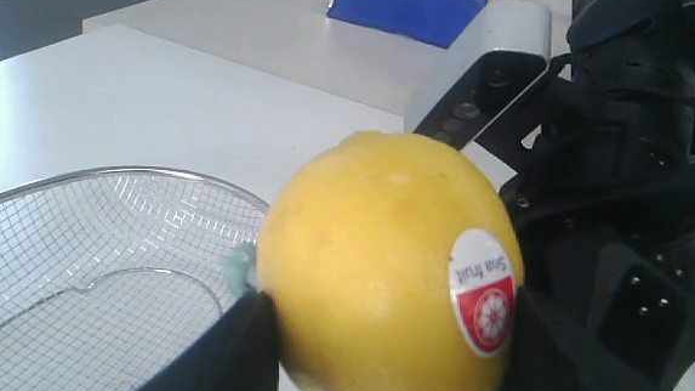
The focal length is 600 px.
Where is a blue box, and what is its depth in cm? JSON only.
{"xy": [394, 0], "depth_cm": 109.2}
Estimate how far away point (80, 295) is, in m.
0.394
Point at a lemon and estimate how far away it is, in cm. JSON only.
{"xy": [389, 261], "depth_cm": 10.2}
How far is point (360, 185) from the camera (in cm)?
11.0
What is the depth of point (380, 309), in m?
0.100
